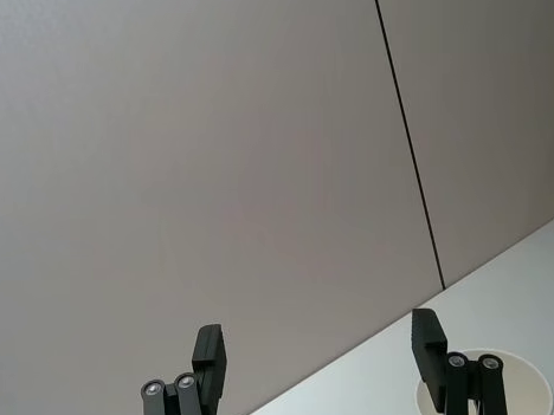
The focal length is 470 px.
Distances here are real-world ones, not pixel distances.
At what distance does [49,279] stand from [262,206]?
209mm

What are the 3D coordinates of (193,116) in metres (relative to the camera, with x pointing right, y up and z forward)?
(-0.079, 0.088, 0.446)

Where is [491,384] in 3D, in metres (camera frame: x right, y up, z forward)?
(0.069, -0.057, 0.149)

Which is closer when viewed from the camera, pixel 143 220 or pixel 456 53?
pixel 143 220

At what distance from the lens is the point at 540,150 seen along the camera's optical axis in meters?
0.658

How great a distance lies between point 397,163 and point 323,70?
5.88 inches

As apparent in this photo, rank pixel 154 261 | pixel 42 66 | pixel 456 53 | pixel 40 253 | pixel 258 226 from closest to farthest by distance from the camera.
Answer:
pixel 42 66 < pixel 40 253 < pixel 154 261 < pixel 258 226 < pixel 456 53

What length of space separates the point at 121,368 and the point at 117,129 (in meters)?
0.231

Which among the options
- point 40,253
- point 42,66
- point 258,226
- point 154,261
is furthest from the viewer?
point 258,226

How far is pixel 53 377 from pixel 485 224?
1.805ft

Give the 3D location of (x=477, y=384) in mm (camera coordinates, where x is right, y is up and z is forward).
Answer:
(66, -58, 152)

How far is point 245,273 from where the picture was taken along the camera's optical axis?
504 millimetres

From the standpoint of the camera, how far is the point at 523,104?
0.626 m

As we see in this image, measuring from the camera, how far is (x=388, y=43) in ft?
1.700

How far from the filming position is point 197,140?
1.483ft

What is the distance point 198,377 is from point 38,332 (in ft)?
1.070

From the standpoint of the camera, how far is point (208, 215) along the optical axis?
1.553ft

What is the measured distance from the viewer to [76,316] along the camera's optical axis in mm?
440

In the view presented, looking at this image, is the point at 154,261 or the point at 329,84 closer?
the point at 154,261

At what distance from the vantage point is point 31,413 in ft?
1.443

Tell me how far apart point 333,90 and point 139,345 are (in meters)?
0.330

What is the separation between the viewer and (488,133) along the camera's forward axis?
1.998 ft

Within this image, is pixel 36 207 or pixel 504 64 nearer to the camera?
pixel 36 207
